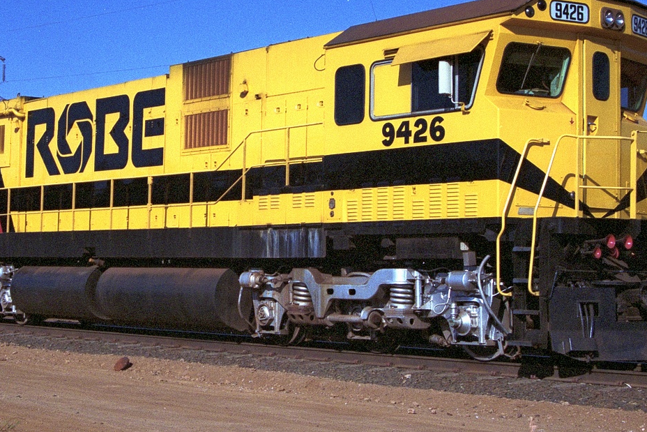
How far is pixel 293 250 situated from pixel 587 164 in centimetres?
389

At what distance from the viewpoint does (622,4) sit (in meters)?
10.1

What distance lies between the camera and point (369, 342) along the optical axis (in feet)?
39.8

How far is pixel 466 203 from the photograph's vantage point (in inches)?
387

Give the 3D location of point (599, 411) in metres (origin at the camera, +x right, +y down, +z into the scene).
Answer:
(2.56, 1.81, 8.22)

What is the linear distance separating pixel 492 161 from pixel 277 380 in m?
3.49

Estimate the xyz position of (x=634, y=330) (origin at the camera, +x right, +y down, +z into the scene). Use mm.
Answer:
(3353, 1230, 9527)

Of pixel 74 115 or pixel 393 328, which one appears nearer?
pixel 393 328

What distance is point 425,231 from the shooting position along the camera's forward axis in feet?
33.3

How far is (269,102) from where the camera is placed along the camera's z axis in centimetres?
1267

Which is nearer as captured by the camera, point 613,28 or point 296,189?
point 613,28

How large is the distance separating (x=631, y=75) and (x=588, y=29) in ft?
4.05

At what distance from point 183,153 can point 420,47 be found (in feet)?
17.3

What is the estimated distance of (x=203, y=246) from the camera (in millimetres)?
12900

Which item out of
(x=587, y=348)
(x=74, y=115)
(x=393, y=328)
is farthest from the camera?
(x=74, y=115)

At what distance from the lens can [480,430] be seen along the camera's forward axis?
741 centimetres

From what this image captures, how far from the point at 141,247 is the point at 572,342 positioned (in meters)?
7.44

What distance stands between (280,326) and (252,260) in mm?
1084

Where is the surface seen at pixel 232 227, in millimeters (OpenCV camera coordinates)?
(-1297, 168, 12469)

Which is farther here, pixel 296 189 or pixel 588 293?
pixel 296 189

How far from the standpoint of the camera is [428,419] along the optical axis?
7912 millimetres

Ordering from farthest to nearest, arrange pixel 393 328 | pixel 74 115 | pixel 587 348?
pixel 74 115, pixel 393 328, pixel 587 348

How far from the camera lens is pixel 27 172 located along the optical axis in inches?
661
